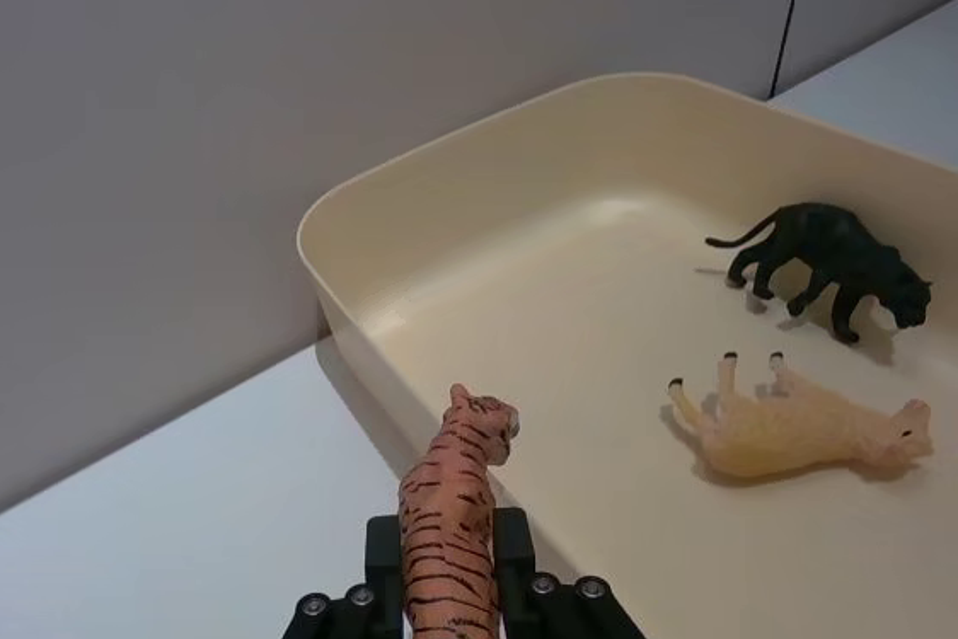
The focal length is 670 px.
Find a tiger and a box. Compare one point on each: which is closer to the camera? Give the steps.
Tiger: at (452, 549), depth ≈ 15.7 cm
Box: at (379, 237), depth ≈ 36.2 cm
Depths: 15.7 < 36.2
Closer: tiger
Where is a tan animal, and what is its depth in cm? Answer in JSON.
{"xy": [796, 437], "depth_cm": 27.2}
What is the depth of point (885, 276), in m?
0.30
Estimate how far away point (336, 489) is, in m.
0.32
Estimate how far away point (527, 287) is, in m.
0.39
